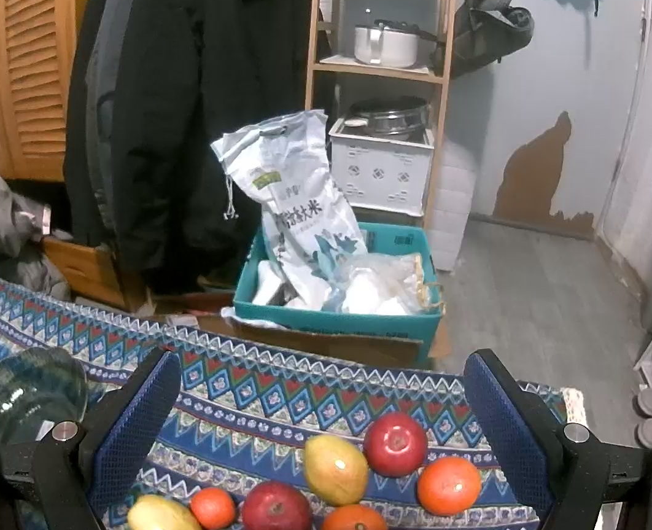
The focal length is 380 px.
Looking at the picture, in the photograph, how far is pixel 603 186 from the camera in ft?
4.588

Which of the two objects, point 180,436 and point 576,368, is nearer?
point 180,436

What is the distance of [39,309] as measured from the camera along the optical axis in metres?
0.515

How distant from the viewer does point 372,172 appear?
2.571ft

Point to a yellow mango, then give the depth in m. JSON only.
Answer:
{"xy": [166, 528], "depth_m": 0.254}

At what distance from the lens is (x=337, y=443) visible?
0.349 meters

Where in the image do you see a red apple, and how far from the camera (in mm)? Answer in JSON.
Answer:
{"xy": [277, 514], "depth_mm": 288}

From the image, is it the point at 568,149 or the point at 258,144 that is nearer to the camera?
the point at 258,144

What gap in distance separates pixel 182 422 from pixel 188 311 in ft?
1.941

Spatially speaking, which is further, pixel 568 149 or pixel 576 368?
pixel 568 149

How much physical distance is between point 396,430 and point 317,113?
0.548m

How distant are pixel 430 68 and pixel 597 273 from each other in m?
1.171

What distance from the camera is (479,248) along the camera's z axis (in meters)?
1.440

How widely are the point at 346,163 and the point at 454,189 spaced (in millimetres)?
481

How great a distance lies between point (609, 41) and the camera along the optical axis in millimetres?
1030

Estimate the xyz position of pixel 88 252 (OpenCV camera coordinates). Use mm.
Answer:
(-670, -29, 922)

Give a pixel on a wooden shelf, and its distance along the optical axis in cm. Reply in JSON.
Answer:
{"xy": [380, 69], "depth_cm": 70.0}

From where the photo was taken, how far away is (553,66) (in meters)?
1.177

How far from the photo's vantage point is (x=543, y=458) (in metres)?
0.063

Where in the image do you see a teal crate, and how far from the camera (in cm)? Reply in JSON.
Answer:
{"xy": [340, 309], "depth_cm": 63.7}

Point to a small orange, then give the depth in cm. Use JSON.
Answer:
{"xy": [212, 508], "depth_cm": 29.6}

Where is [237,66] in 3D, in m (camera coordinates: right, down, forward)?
(-0.162, -0.364, 0.615)
